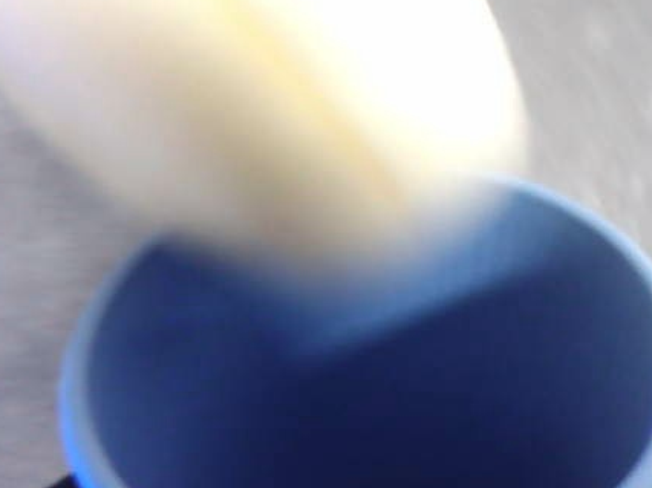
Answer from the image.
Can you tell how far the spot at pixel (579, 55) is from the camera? about 359 mm
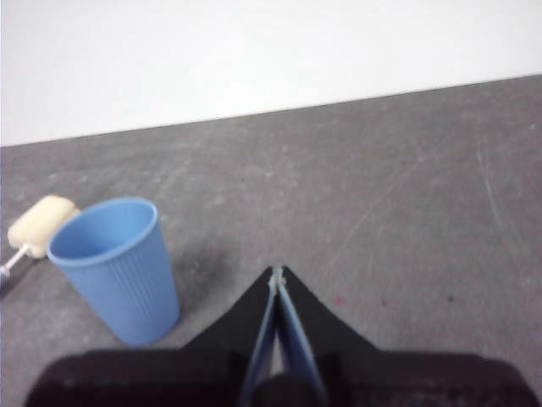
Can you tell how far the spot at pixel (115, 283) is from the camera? about 278 mm
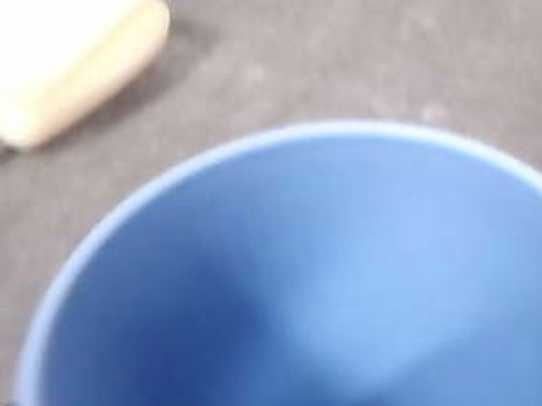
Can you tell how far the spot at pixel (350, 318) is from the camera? about 151 mm
